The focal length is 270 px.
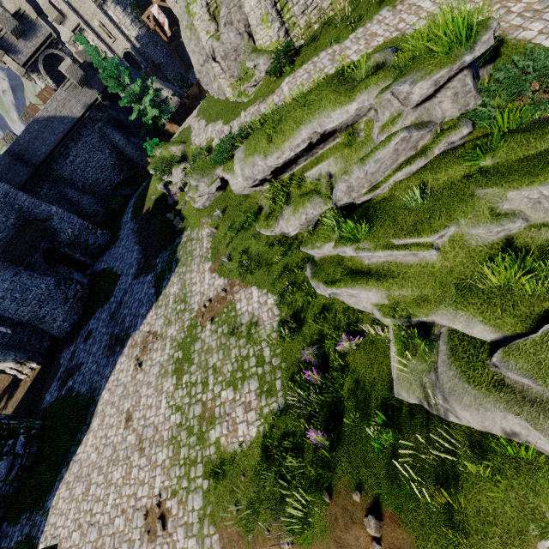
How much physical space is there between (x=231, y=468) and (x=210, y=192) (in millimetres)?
13369

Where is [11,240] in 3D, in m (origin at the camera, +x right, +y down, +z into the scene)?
(-21.63, -2.79, 22.58)

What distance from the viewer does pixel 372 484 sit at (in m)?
5.66

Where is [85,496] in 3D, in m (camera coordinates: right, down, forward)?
(-8.19, 9.61, 11.89)

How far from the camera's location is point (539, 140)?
5352 millimetres

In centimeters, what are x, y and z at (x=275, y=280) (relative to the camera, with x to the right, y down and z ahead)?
(5, 24, 1167)

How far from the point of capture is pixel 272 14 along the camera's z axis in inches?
569

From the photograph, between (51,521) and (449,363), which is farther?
(51,521)

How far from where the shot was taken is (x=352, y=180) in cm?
769

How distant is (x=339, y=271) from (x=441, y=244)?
2.68 metres

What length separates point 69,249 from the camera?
2662cm

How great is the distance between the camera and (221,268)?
14.3m

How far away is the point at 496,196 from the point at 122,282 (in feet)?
76.1

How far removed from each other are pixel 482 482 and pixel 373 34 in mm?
14673

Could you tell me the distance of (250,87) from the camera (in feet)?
54.8

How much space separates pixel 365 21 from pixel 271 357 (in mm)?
14649

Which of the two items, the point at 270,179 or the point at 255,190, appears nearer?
the point at 270,179

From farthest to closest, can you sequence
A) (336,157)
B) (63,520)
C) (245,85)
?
1. (245,85)
2. (63,520)
3. (336,157)

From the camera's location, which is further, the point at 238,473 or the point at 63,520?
the point at 63,520

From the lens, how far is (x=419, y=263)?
612cm

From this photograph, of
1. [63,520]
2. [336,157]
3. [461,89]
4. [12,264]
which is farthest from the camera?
[12,264]

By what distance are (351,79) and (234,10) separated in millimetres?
12742

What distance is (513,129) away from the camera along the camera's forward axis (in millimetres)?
6000
